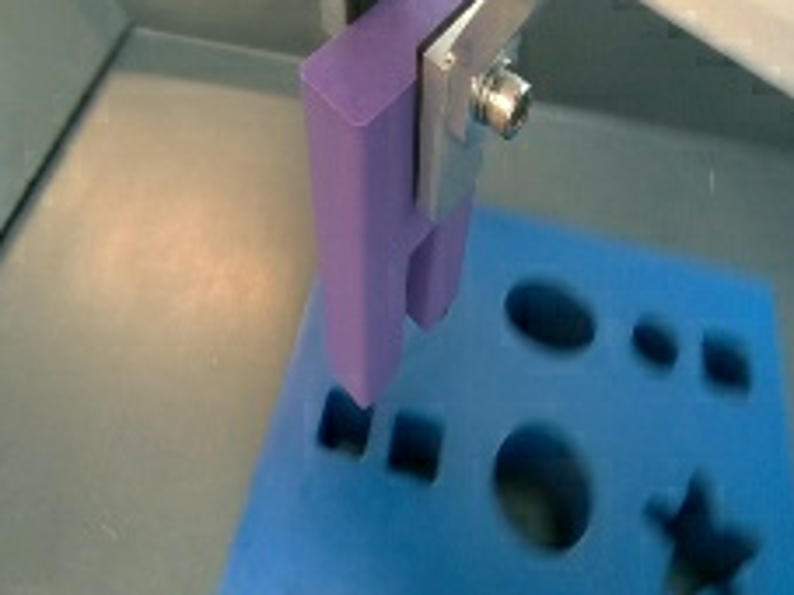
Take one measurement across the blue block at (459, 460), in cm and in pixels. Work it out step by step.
Actual span ~ 23.7 cm
Edge pixels: (260, 460), (792, 460)
Span in pixels = 792 - 260 = 532 px
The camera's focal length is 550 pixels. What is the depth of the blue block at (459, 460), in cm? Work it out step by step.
Distance from the camera = focal length * actual span / span in pixels = 550 * 23.7 / 532 = 24.5 cm
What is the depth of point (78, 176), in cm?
38.7
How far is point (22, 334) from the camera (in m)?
0.331
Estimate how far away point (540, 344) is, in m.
0.313
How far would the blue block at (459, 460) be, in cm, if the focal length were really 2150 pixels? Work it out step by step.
Distance from the camera = focal length * actual span / span in pixels = 2150 * 23.7 / 532 = 95.8 cm
